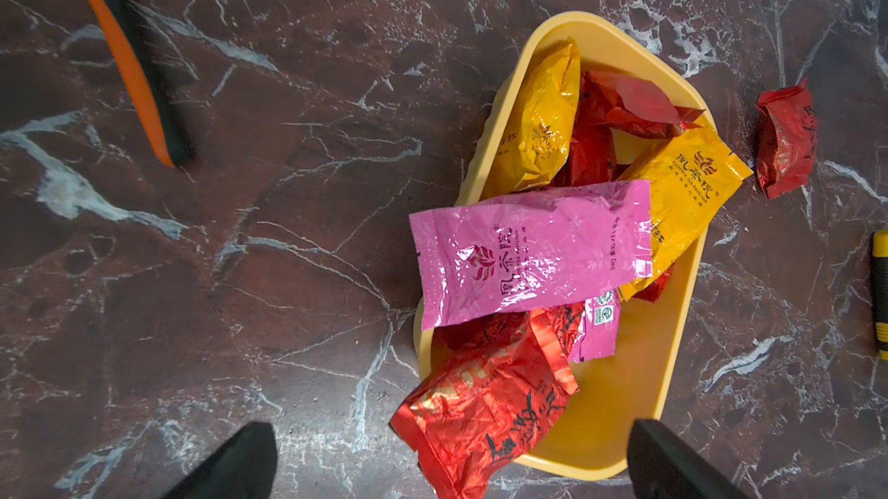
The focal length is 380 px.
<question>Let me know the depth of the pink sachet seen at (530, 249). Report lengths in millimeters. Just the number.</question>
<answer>176</answer>
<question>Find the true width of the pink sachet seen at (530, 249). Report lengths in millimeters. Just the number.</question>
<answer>53</answer>
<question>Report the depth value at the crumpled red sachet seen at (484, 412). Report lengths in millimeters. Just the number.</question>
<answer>167</answer>
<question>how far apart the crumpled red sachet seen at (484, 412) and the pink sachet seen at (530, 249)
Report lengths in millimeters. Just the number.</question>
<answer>71</answer>
